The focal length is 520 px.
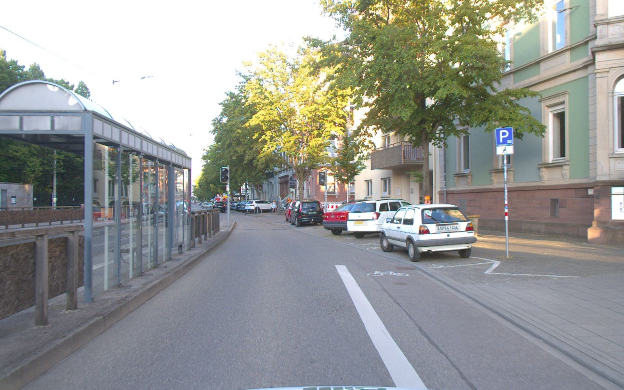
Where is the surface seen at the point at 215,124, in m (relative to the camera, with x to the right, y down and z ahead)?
(-12.47, -7.89, 64.78)

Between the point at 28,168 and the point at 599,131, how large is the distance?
168 ft

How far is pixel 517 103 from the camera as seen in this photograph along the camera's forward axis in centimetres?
2163

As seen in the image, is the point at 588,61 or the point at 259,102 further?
the point at 259,102

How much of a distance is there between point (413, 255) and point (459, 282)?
157 inches

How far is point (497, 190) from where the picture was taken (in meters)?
22.8

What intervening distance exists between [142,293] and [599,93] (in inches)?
574

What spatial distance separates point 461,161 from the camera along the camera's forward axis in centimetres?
2643

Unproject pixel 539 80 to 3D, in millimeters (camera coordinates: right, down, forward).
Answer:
(8507, -4056, 20070)

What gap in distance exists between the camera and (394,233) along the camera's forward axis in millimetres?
15348

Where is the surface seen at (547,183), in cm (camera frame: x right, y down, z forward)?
(871, -29, 1984)

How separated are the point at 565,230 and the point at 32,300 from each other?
57.6 feet

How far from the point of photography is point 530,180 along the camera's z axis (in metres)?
20.8

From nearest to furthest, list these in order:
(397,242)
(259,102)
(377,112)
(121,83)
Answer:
1. (397,242)
2. (121,83)
3. (377,112)
4. (259,102)

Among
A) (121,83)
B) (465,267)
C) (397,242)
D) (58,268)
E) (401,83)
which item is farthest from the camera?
(121,83)

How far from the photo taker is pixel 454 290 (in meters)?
9.40

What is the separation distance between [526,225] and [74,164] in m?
52.5

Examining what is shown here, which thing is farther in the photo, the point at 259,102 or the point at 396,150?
the point at 259,102

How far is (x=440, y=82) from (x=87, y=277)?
12758mm

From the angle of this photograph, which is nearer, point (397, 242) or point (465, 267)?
point (465, 267)

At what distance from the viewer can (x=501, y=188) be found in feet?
73.9

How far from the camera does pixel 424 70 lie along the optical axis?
17.4m

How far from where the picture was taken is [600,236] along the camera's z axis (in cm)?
1581
